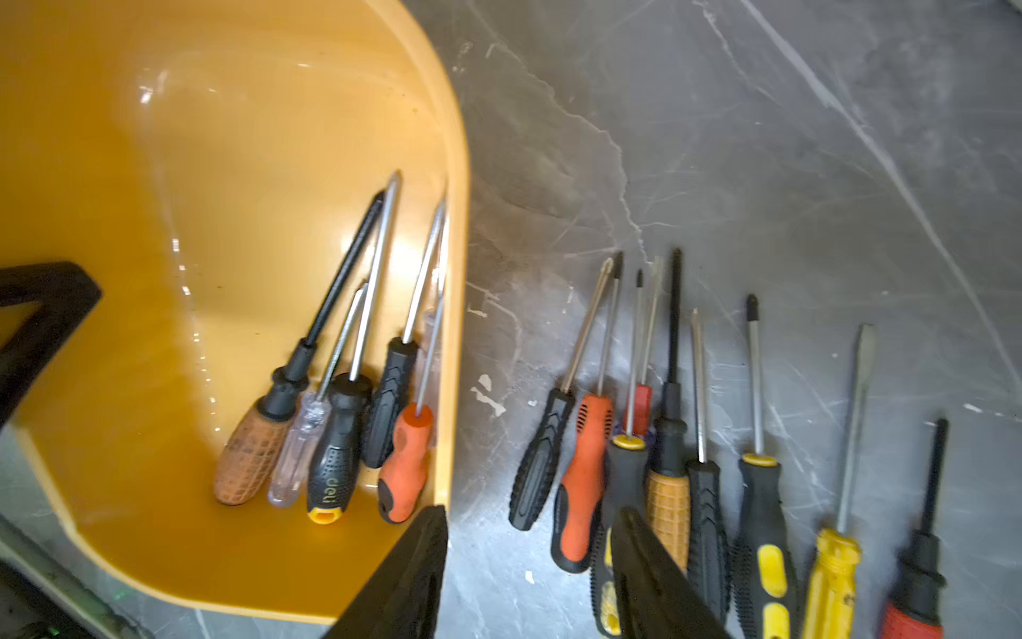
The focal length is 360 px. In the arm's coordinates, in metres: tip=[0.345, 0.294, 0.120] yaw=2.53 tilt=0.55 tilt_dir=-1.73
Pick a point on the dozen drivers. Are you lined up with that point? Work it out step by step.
Dozen drivers: pixel (335, 448)
Going straight down, the gripper lands at: (570, 427)
Offset right in the image ~ -0.118 m
Offset up in the image ~ -0.009 m
Image right, in the arm's axes = (cos(yaw), sin(yaw)) = (cos(2.53), sin(2.53)) = (-0.819, 0.574)
Image up, in the arm's axes = (-sin(yaw), cos(yaw)) = (-0.574, -0.819)
Move = offset right * image right + offset up * image up = -0.118 * (-0.819, 0.574) + (-0.009) * (-0.574, -0.819) = (0.102, -0.060) m
Goal = tip + move = (0.345, 0.294) + (0.102, -0.060) = (0.447, 0.234) m
Length of the move = sqrt(0.102**2 + (-0.060)**2) = 0.118 m
Lined up (within 0.02 m)? 0.118 >= 0.02, so no
